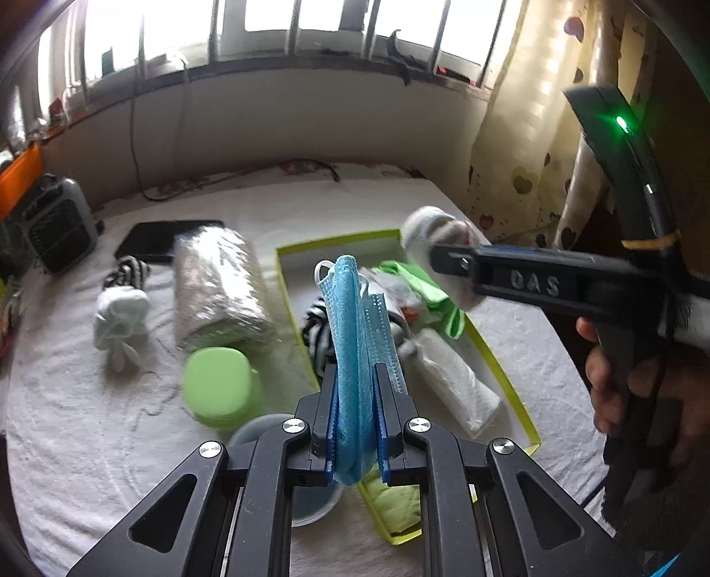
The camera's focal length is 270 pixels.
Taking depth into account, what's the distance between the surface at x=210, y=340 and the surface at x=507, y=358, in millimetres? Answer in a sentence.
The vector from the surface at x=210, y=340 to the surface at x=507, y=358 has a length of 286mm.
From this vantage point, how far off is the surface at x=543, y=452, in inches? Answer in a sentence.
The surface at x=543, y=452 sits 7.7in from the camera.
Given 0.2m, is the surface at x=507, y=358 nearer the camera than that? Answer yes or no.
no
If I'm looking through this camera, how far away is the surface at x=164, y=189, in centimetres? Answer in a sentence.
The distance between the lens and the surface at x=164, y=189 is 38.5cm.
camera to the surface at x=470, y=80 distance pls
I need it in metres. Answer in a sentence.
The distance from the camera to the surface at x=470, y=80 is 0.447m.
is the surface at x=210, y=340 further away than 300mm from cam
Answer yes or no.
no
